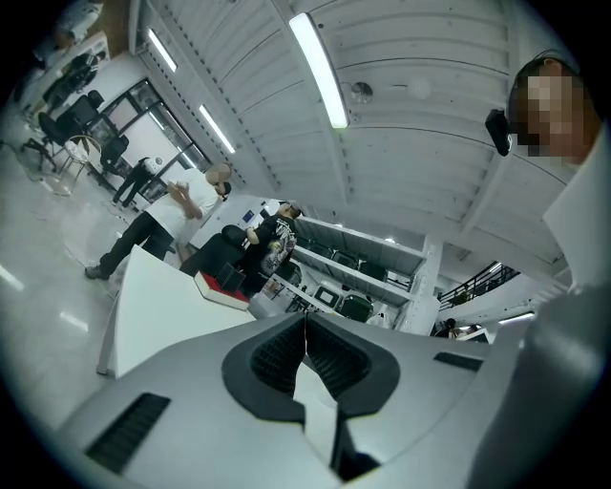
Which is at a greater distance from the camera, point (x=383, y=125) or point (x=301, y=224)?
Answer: point (x=301, y=224)
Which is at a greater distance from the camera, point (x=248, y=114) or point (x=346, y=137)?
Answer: point (x=248, y=114)
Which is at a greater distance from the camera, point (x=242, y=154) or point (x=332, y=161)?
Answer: point (x=242, y=154)
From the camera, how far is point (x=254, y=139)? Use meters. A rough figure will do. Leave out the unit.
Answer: 2.8
